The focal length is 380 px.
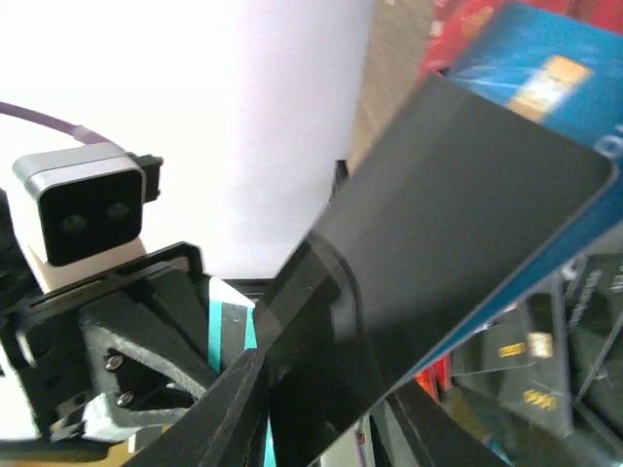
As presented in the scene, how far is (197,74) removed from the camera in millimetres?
486

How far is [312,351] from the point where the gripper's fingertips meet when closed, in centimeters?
0.9

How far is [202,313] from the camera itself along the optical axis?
17.3cm

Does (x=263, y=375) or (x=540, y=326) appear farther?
(x=540, y=326)

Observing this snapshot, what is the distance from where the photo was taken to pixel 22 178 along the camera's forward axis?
0.139 metres

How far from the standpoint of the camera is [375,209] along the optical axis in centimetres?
8.1

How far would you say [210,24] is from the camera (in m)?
0.448

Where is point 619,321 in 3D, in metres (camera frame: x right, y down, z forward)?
(0.097, 0.028, 0.118)

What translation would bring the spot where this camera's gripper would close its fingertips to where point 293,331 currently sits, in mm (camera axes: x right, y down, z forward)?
(-6, -9, 2)

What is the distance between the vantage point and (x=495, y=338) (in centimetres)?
17.3

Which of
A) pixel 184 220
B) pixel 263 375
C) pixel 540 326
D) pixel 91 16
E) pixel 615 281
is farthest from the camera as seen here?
pixel 184 220

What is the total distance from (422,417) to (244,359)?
0.133 ft

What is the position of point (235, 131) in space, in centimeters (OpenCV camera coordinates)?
(-10.7, -14.6, 54.4)

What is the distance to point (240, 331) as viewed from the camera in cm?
13.8

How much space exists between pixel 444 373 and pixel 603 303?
0.123 meters

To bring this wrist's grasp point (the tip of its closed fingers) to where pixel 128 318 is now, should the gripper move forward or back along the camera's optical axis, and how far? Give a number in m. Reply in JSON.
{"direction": "forward", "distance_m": 0.065}

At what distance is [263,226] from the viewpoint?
673 mm

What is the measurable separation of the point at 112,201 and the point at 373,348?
13.3cm

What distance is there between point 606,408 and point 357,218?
0.113m

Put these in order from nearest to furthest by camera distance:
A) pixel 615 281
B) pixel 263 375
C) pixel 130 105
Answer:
pixel 263 375 → pixel 615 281 → pixel 130 105

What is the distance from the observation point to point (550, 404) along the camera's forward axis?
138 mm

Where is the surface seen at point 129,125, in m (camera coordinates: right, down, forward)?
(-0.249, -0.151, 0.523)

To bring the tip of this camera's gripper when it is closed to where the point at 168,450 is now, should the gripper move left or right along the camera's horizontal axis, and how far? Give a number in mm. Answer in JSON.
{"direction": "left", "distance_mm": 21}

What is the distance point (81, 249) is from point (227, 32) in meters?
0.385

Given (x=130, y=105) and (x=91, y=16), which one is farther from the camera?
(x=130, y=105)

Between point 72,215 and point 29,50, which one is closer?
point 72,215

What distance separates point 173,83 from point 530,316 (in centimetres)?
48.8
